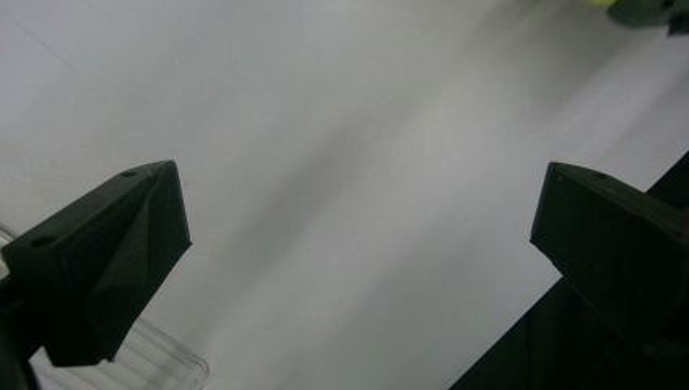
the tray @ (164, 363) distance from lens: 20 centimetres
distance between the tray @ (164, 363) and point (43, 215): 10 centimetres
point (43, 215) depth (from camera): 18 centimetres
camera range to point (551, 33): 19 centimetres
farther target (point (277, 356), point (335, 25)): point (277, 356)
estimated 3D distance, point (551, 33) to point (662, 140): 9 centimetres
